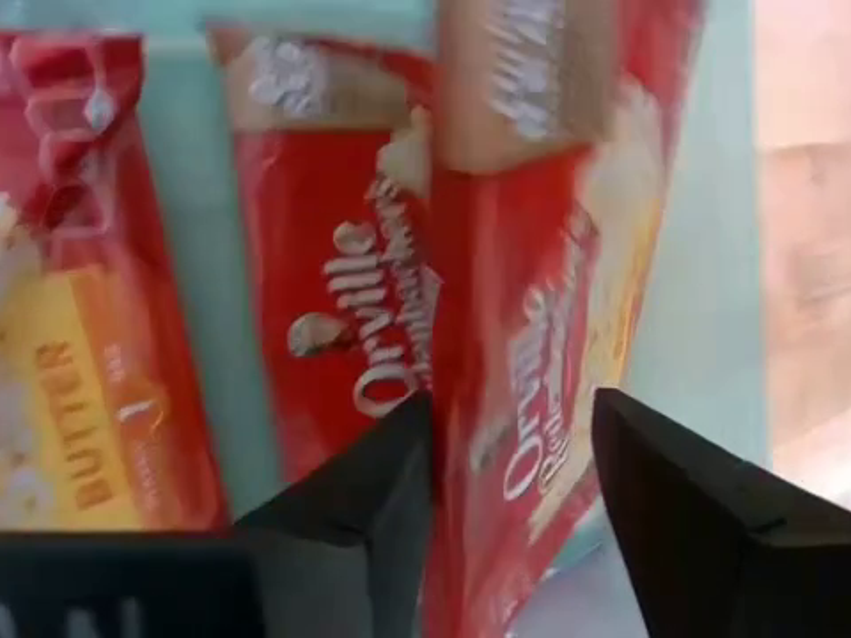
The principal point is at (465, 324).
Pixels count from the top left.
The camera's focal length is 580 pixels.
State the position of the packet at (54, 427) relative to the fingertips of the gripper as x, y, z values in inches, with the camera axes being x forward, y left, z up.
[0.2, 3.7, -0.1]
